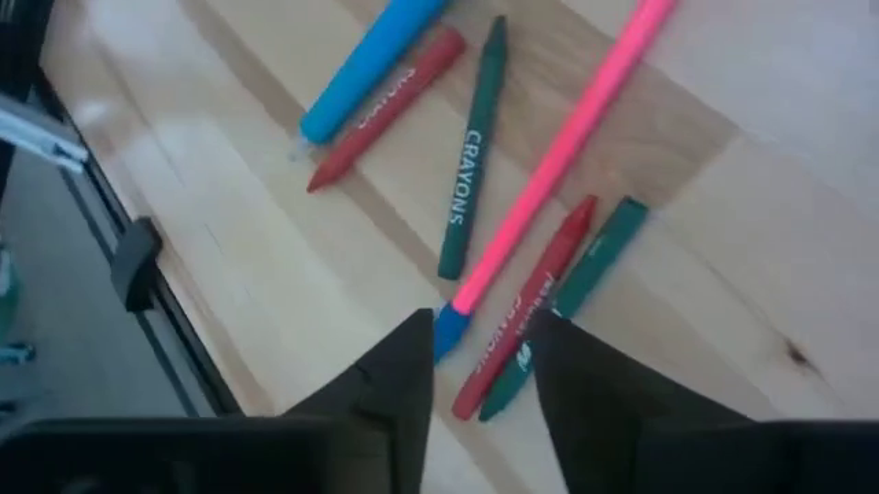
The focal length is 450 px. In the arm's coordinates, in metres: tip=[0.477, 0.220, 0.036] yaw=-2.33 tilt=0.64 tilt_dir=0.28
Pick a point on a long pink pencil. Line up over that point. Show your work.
Long pink pencil: pixel (523, 207)
Going straight down, the gripper lands at: (537, 303)
Error right in the picture ≈ -0.004 m
Error up in the picture ≈ 0.031 m
Picture right, in the arm's axes = (cos(yaw), sin(yaw)) = (cos(-2.33), sin(-2.33)) = (-0.688, -0.725)
Picture up, in the arm's axes = (-sin(yaw), cos(yaw)) = (0.725, -0.688)
Move = error right × picture right + error up × picture up = -0.004 × (-0.688, -0.725) + 0.031 × (0.725, -0.688) = (0.025, -0.018) m
New position = tip + move = (0.477, 0.220) + (0.025, -0.018) = (0.502, 0.202) m
Distance to move = √(0.025² + (-0.018)²) = 0.031 m
Lined up before moving (within 0.02 m)? 0.031 ≥ 0.02, so no
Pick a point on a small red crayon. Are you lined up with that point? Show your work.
Small red crayon: pixel (572, 232)
Going straight down, the gripper lands at: (537, 303)
Error right in the picture ≈ 0.010 m
Error up in the picture ≈ 0.023 m
Picture right, in the arm's axes = (cos(yaw), sin(yaw)) = (cos(-2.33), sin(-2.33)) = (-0.688, -0.725)
Picture up, in the arm's axes = (-sin(yaw), cos(yaw)) = (0.725, -0.688)
Move = error right × picture right + error up × picture up = 0.010 × (-0.688, -0.725) + 0.023 × (0.725, -0.688) = (0.010, -0.023) m
New position = tip + move = (0.477, 0.220) + (0.010, -0.023) = (0.487, 0.197) m
Distance to move = √(0.010² + (-0.023)²) = 0.025 m
Lined up (within 0.02 m)? 0.025 ≥ 0.02, so no
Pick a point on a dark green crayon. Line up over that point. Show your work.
Dark green crayon: pixel (492, 66)
Going straight down, the gripper lands at: (537, 303)
Error right in the picture ≈ -0.016 m
Error up in the picture ≈ 0.077 m
Picture right, in the arm's axes = (cos(yaw), sin(yaw)) = (cos(-2.33), sin(-2.33)) = (-0.688, -0.725)
Picture up, in the arm's axes = (-sin(yaw), cos(yaw)) = (0.725, -0.688)
Move = error right × picture right + error up × picture up = -0.016 × (-0.688, -0.725) + 0.077 × (0.725, -0.688) = (0.067, -0.041) m
New position = tip + move = (0.477, 0.220) + (0.067, -0.041) = (0.544, 0.179) m
Distance to move = √(0.067² + (-0.041)²) = 0.079 m
Lined up before moving (within 0.02 m)? 0.079 ≥ 0.02, so no
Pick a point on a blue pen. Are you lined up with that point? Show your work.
Blue pen: pixel (367, 63)
Going straight down, the gripper lands at: (537, 303)
Error right in the picture ≈ -0.064 m
Error up in the picture ≈ 0.084 m
Picture right, in the arm's axes = (cos(yaw), sin(yaw)) = (cos(-2.33), sin(-2.33)) = (-0.688, -0.725)
Picture up, in the arm's axes = (-sin(yaw), cos(yaw)) = (0.725, -0.688)
Move = error right × picture right + error up × picture up = -0.064 × (-0.688, -0.725) + 0.084 × (0.725, -0.688) = (0.105, -0.011) m
New position = tip + move = (0.477, 0.220) + (0.105, -0.011) = (0.582, 0.209) m
Distance to move = √(0.105² + (-0.011)²) = 0.106 m
Lined up (within 0.02 m)? 0.106 ≥ 0.02, so no
